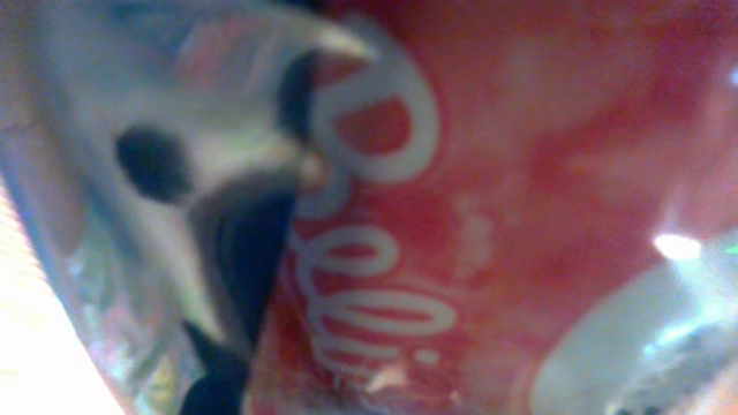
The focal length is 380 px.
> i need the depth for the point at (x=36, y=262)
It's about 24.7 centimetres away.
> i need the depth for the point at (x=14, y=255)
It's about 24.5 centimetres away.
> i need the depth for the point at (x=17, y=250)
It's about 24.5 centimetres away.
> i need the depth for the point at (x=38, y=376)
It's about 24.8 centimetres away.
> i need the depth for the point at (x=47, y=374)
It's about 24.8 centimetres away.
